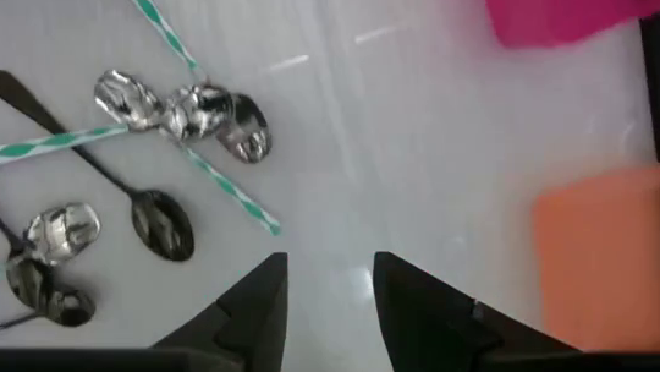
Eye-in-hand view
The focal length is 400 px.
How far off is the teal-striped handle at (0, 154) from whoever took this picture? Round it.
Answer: 30 cm
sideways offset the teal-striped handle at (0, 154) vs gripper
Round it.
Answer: 24 cm left
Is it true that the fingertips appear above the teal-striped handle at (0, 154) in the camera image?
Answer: no
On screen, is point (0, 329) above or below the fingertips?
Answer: below
